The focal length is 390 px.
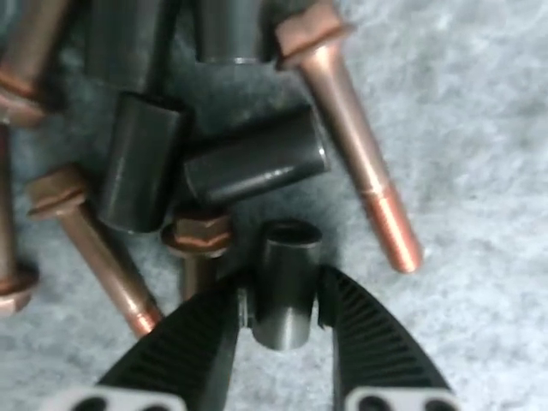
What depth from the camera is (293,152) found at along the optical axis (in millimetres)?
104

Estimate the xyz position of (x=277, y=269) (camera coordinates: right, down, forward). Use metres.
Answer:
(-0.002, 0.019, 0.115)

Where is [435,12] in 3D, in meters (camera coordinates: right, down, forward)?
(0.040, -0.052, 0.104)

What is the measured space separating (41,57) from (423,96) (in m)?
0.105

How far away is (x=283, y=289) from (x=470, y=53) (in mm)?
85

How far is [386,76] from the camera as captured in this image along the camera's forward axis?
0.362 ft

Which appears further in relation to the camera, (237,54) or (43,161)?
(43,161)

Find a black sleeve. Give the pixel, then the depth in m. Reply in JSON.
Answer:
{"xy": [288, 253], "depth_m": 0.113}

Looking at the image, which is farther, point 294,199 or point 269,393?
point 269,393

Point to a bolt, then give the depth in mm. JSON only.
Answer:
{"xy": [350, 163], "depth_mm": 115}

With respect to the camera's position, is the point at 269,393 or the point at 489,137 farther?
the point at 269,393

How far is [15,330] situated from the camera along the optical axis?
15.0cm

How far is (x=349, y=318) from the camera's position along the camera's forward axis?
101 mm

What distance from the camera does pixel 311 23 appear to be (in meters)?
0.095

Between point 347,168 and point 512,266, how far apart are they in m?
0.067

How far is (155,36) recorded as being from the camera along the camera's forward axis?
0.319ft

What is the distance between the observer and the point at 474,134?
116 millimetres

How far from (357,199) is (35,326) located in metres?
0.131

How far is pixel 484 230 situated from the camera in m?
0.128
